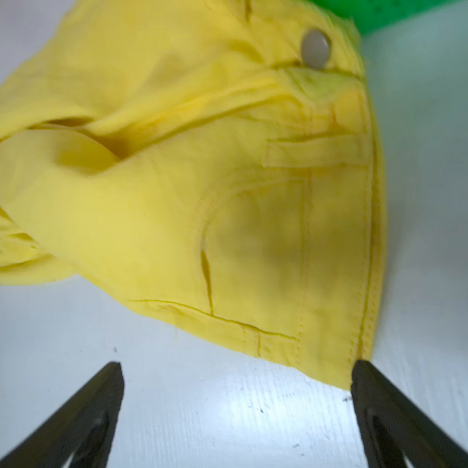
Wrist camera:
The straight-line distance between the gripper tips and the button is 161mm.
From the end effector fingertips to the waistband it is 101mm.
